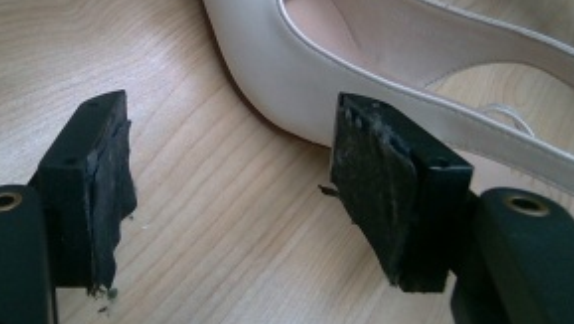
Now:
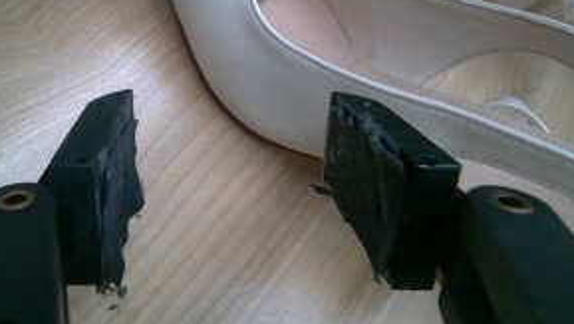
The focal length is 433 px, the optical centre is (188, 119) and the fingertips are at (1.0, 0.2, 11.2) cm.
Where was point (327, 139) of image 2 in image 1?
[334, 140]
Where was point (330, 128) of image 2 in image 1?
[338, 129]
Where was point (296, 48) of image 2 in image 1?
[317, 46]
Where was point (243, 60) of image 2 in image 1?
[266, 55]
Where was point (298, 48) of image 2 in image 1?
[318, 47]
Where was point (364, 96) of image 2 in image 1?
[371, 96]
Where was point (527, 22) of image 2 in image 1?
[522, 37]
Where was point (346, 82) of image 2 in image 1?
[361, 79]
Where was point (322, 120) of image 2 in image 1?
[331, 118]
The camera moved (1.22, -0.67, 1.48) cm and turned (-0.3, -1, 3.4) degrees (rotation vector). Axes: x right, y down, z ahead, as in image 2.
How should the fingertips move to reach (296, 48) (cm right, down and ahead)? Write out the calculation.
In image 1: (317, 46)
Lens distortion: small
Corrected for the turn = (317, 46) rotated by (0.3, 1, -3.4) degrees = (321, 35)
Shift in x = 321 - 296 = 25 px
Pixels from centre = 321 - 188 = 133 px
Depth = (focal length * move right - pixels from centre * move ahead) / shift = (433 * 1.22 - 133 * 1.48) / 25 = (528.26 - 196.84) / 25 = 331.42 / 25 = 13.3 cm
Right of the camera = (x - centre x) * depth / focal length = (296 - 188) * 13.3 / 433 = 3.3 cm
Down from the camera = (y - centre y) * depth / focal length = (48 - 119) * 13.3 / 433 = -2.2 cm
From the fingertips = (right, down, depth) - fingertips = (3.3, -2.2, 13.3) - (1.0, 0.2, 11.2) = (2.3, -2.4, 2.1) cm
Between the fingers? no
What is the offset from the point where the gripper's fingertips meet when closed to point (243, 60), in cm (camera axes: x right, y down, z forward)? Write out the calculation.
In image 1: (266, 55)
Lens distortion: small
Corrected for the turn = (266, 55) rotated by (0.3, 1, -3.4) degrees = (270, 48)
Shift in x = 270 - 243 = 27 px
Pixels from centre = 270 - 188 = 82 px
Depth = (focal length * move right - pixels from centre * move ahead) / shift = (433 * 1.22 - 82 * 1.48) / 27 = (528.26 - 121.36) / 27 = 406.9 / 27 = 15.1 cm
Right of the camera = (x - centre x) * depth / focal length = (243 - 188) * 15.1 / 433 = 1.9 cm
Down from the camera = (y - centre y) * depth / focal length = (60 - 119) * 15.1 / 433 = -2.1 cm
From the fingertips = (right, down, depth) - fingertips = (1.9, -2.1, 15.1) - (1.0, 0.2, 11.2) = (0.9, -2.3, 3.9) cm
Between the fingers? no
